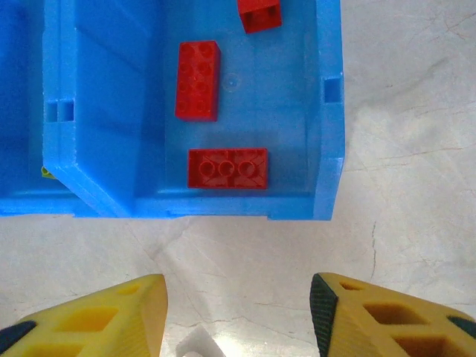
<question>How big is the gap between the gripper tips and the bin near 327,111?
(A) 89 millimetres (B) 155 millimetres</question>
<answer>A</answer>
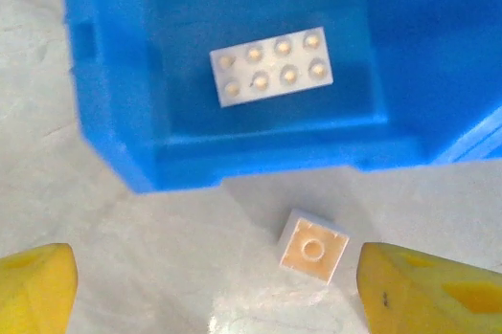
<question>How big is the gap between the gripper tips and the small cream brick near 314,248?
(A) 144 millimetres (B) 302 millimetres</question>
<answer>A</answer>
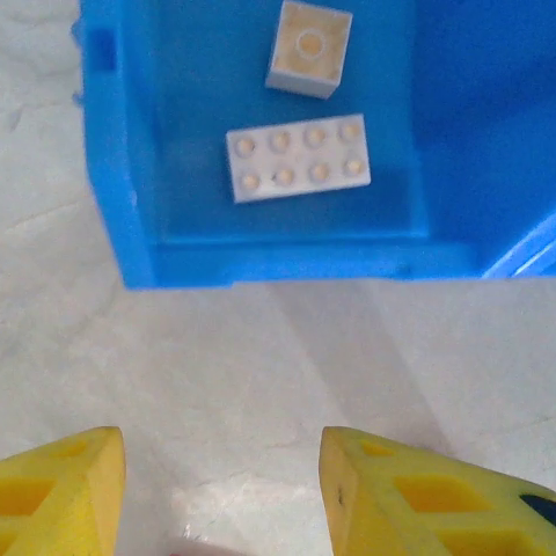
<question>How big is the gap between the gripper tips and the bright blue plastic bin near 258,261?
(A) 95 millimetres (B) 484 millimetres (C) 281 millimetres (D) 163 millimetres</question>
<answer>A</answer>
